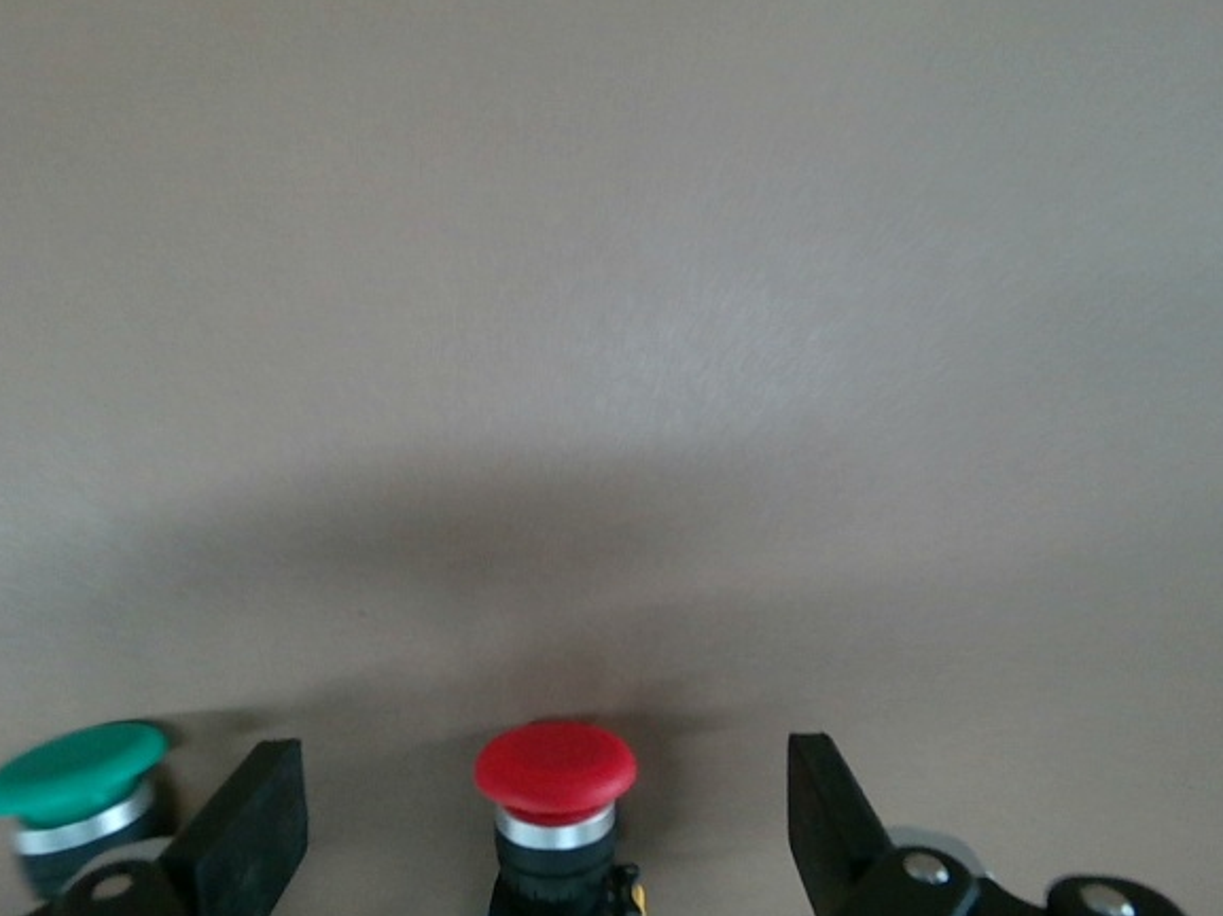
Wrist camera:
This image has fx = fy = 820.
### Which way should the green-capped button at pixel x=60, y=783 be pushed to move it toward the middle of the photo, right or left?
right

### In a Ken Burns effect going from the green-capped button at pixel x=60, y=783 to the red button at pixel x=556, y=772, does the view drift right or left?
right

